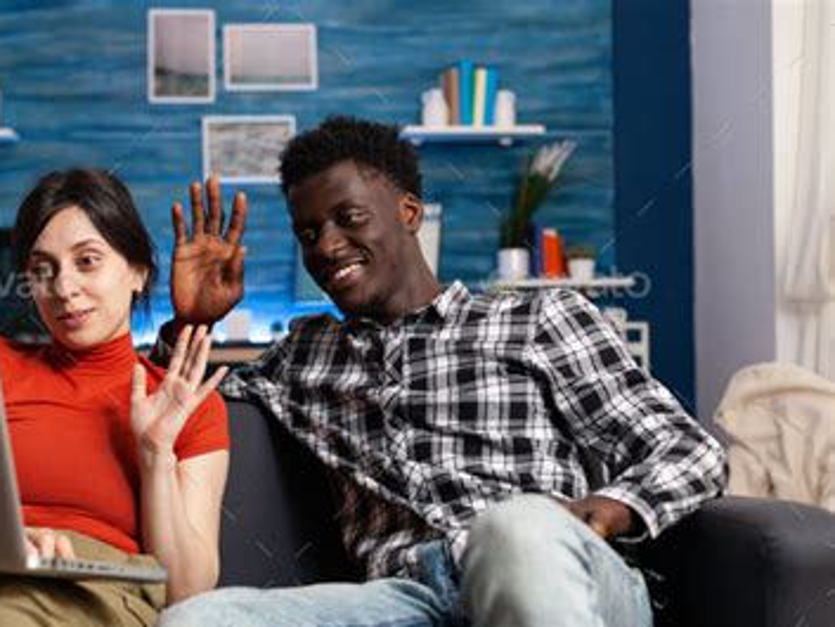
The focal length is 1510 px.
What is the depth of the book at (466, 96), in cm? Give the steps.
Endpoints: (465, 60), (465, 124)
Actual span ≈ 21.9 cm
Span in the image = 124 - 60 = 64 px
Depth = focal length · actual span / span in the image = 1510 · 21.9 / 64 = 516.7 cm
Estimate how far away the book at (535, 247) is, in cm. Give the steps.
Endpoints: (534, 223), (536, 277)
Actual span ≈ 18.4 cm
Span in the image = √((536 - 534)² + (277 - 223)²) = 54 px
Depth = focal length · actual span / span in the image = 1510 · 18.4 / 54 = 514.5 cm
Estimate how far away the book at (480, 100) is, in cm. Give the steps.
Endpoints: (481, 66), (478, 127)
Actual span ≈ 20.9 cm
Span in the image = √((481 - 478)² + (127 - 66)²) = 61 px
Depth = focal length · actual span / span in the image = 1510 · 20.9 / 61 = 517.4 cm
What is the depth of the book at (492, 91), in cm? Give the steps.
Endpoints: (492, 66), (490, 124)
Actual span ≈ 20.0 cm
Span in the image = √((492 - 490)² + (124 - 66)²) = 58 px
Depth = focal length · actual span / span in the image = 1510 · 20.0 / 58 = 520.7 cm
